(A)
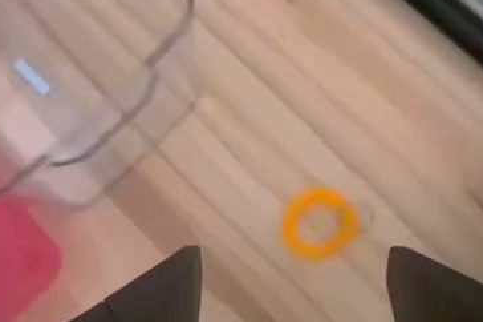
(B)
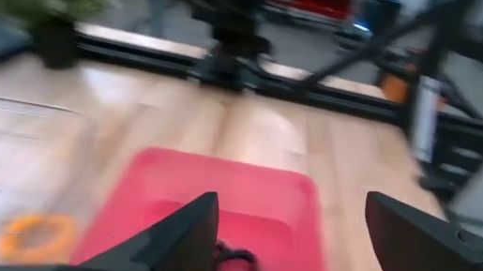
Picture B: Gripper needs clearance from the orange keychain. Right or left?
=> right
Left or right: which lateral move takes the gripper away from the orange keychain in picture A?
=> left
